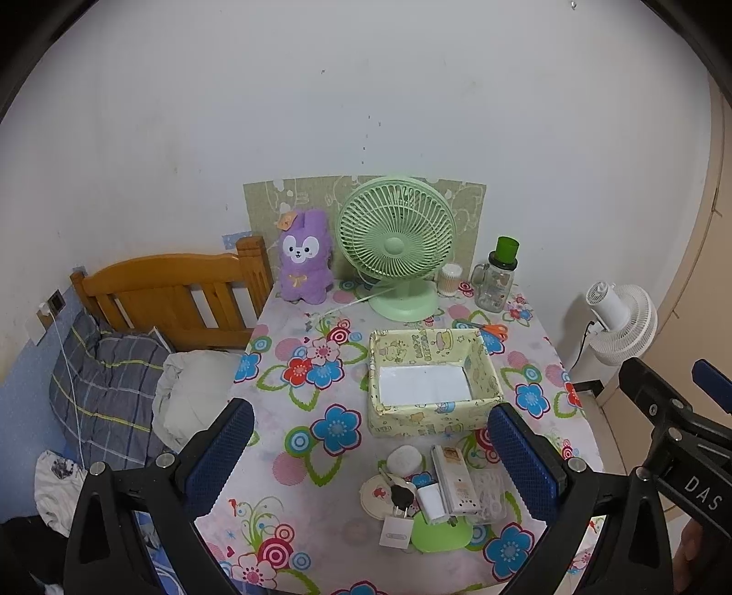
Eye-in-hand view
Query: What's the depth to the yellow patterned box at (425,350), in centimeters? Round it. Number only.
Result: 50
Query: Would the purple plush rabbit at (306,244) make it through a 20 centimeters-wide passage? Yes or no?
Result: Yes
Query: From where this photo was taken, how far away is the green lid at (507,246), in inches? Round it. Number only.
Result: 22
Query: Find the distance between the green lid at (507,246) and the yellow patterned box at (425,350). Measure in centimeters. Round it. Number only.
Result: 30
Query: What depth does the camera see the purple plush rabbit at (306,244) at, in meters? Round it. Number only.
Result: 0.62
